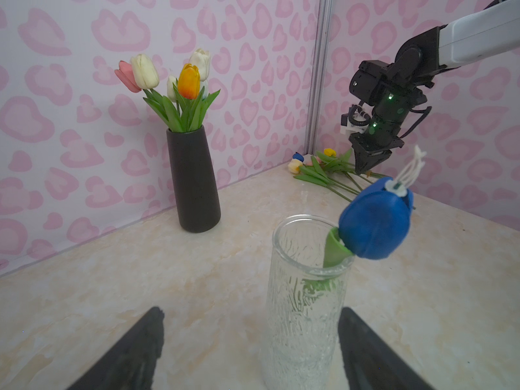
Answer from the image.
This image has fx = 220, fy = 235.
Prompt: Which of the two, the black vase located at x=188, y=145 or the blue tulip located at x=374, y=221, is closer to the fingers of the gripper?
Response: The blue tulip.

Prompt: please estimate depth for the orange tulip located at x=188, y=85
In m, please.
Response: 0.316 metres.

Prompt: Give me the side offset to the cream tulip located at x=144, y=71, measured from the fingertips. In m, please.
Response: 0.148 metres to the left.

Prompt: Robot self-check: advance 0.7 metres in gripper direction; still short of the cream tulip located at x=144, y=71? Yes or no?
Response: No.

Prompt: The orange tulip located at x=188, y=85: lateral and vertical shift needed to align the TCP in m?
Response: 0.082 metres to the left, then 0.078 metres up.

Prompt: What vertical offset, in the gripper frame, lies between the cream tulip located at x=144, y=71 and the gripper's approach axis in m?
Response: 0.096 metres up.

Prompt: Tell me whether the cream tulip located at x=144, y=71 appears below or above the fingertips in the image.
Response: Above.

